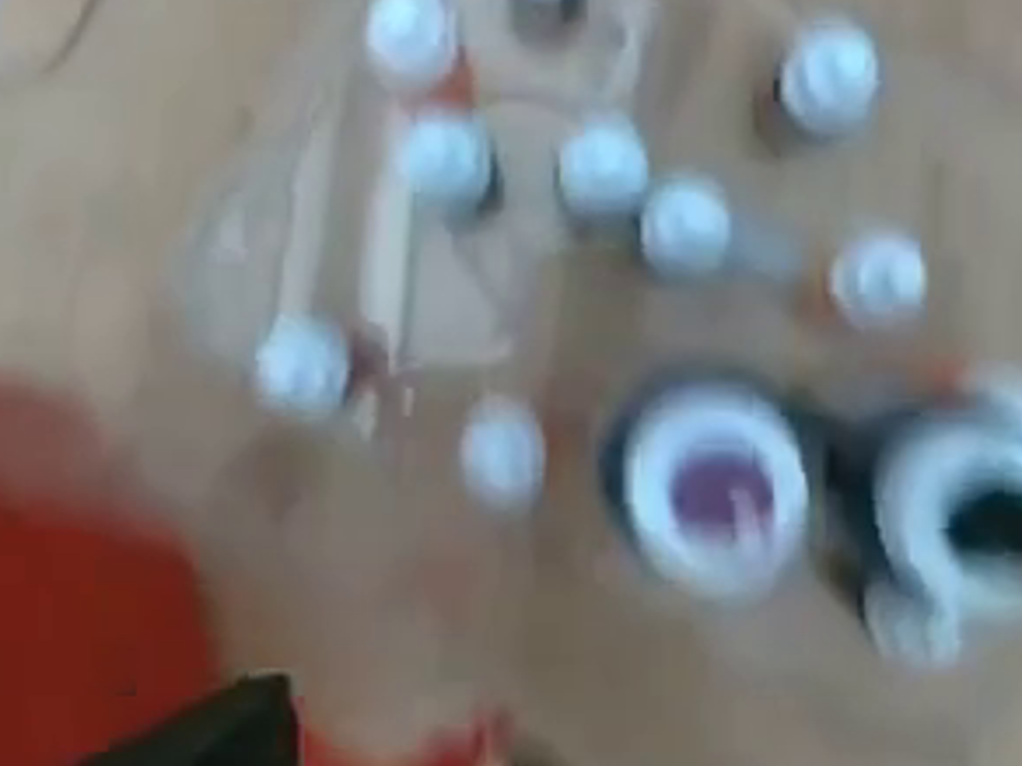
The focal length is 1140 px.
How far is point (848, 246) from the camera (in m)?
0.253
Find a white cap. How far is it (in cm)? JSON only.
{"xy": [831, 71], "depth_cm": 21.1}
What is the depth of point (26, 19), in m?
0.237
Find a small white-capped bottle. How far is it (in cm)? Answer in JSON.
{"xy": [449, 166], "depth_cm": 23.1}
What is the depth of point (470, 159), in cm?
23.1
